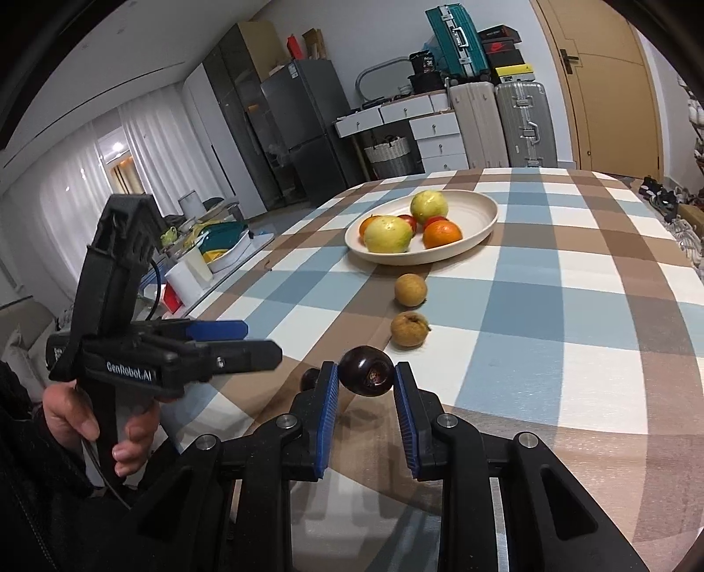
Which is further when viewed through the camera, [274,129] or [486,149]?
[274,129]

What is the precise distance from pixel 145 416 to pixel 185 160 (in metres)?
3.839

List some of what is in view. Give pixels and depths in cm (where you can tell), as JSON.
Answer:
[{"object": "refrigerator", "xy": [308, 132], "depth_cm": 195.7}, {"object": "white curtains", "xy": [88, 176]}]

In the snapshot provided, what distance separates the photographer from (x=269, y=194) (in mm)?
2869

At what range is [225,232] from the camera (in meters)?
0.859

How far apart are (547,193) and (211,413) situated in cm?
53.0

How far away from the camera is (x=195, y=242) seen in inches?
34.14

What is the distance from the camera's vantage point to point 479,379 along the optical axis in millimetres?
156

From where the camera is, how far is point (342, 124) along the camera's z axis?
1.794 metres

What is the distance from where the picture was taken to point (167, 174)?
244.7 centimetres

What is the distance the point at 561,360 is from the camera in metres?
0.141

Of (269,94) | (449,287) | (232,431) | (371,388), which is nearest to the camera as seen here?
(371,388)

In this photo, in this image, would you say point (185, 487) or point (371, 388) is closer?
point (185, 487)

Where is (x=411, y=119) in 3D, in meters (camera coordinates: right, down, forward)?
(0.333, -1.328, 1.579)

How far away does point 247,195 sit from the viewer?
300.2 centimetres

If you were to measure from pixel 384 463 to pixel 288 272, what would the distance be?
0.998 feet

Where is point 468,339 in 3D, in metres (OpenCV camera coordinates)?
(0.075, 0.025, 0.184)

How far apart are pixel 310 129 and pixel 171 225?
140.2 centimetres
